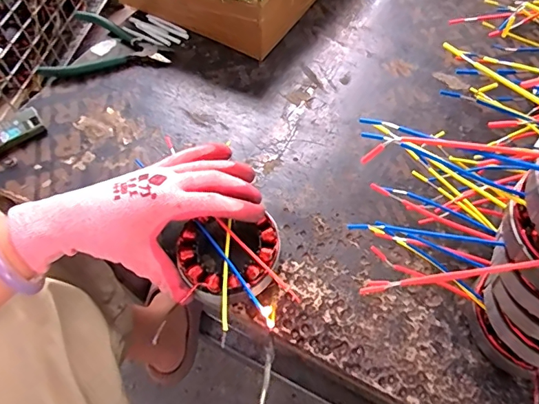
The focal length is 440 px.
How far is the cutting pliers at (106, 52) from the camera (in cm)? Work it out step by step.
Edges: (41, 66), (181, 44)
Real size across the view ≈ 17.6 cm
Size in the image = √((181 − 41)² + (66 − 44)²) = 142 px
Distance from the camera = focal length × real size ÷ size in the image = 440 × 17.6 ÷ 142 = 54.5 cm
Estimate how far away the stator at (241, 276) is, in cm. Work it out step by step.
Edges: (184, 224), (299, 301)
Real size across the view ≈ 12.1 cm
Size in the image = √((299 − 184)² + (301 − 224)²) = 138 px
Distance from the camera = focal length × real size ÷ size in the image = 440 × 12.1 ÷ 138 = 38.6 cm
